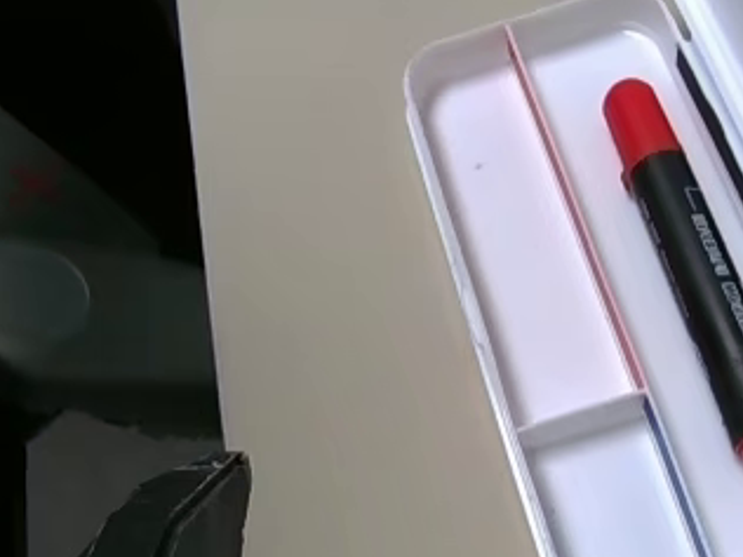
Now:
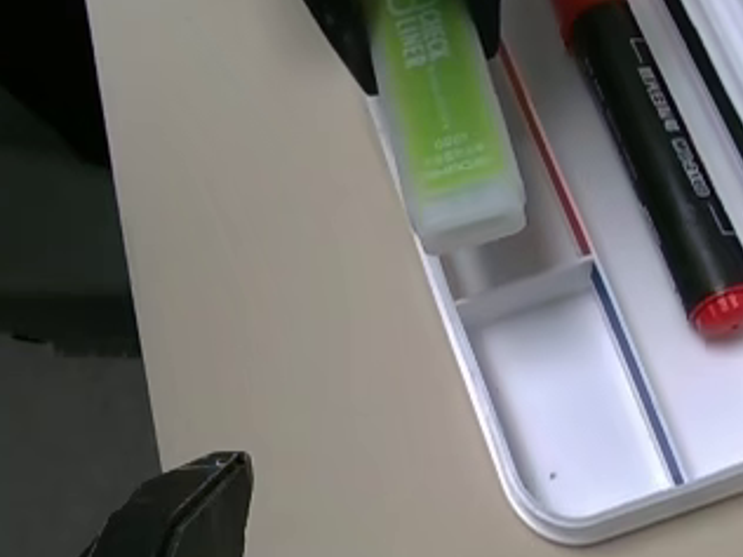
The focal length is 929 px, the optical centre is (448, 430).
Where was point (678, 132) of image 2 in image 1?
[728, 277]
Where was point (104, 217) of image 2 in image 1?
[194, 314]
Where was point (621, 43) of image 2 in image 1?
[677, 191]
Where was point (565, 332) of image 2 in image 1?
[617, 459]
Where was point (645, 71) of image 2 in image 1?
[698, 218]
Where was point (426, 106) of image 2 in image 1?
moved
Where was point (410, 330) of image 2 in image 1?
[473, 450]
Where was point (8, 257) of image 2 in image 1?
[105, 350]
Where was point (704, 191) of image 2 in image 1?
out of view
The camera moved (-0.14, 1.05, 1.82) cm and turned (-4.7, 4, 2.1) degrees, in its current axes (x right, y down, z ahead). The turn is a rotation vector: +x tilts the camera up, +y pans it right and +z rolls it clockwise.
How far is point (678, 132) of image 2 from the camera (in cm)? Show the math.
In image 1: (728, 277)
Lens distortion: small
With the camera's turn undone = (728, 277) rotated by (4.7, -4, -2.1) degrees = (656, 192)
Shift in y = 192 - 132 = 60 px
Pixels from centre = 192 - 430 = -238 px
Depth = (focal length * move down - pixels from centre * move ahead) / shift = (929 * 1.05 - (-238) * 1.82) / 60 = (975.45 - (-433.16)) / 60 = 1408.61 / 60 = 23.5 cm
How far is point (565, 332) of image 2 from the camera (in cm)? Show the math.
In image 1: (617, 459)
Lens distortion: small
With the camera's turn undone = (617, 459) rotated by (4.7, -4, -2.1) degrees = (550, 378)
Shift in y = 378 - 332 = 46 px
Pixels from centre = 378 - 430 = -52 px
Depth = (focal length * move down - pixels from centre * move ahead) / shift = (929 * 1.05 - (-52) * 1.82) / 46 = (975.45 - (-94.64)) / 46 = 1070.09 / 46 = 23.3 cm
